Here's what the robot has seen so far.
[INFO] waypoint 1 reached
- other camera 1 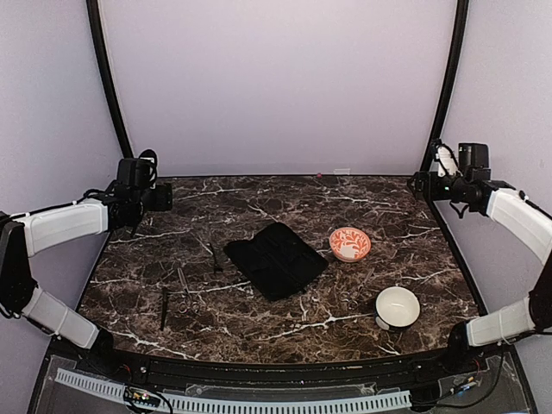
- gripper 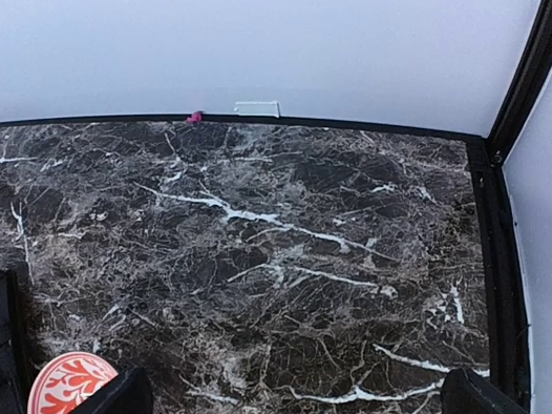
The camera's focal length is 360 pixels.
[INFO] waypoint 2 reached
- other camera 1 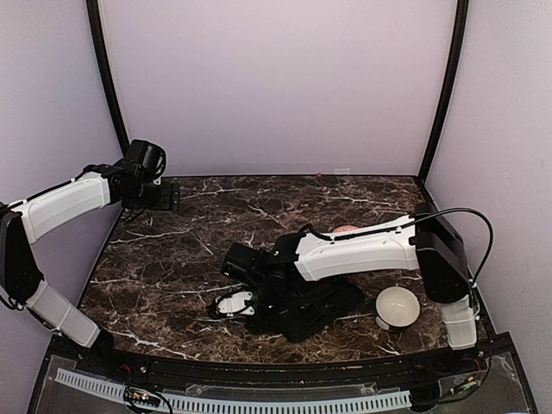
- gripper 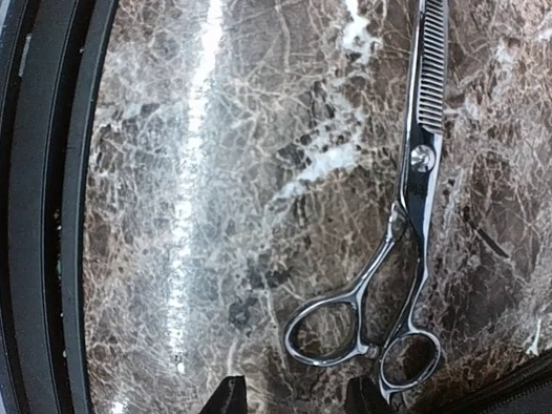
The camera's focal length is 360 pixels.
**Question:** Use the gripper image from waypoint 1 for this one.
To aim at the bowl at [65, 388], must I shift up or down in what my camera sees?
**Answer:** down

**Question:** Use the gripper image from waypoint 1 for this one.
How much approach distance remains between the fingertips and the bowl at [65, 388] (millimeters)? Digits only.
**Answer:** 91

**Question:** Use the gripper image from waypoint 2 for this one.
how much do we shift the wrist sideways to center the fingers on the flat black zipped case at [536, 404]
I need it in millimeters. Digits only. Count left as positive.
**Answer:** -101

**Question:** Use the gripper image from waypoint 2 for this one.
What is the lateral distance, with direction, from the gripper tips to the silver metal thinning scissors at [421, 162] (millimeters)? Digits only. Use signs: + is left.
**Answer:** -39

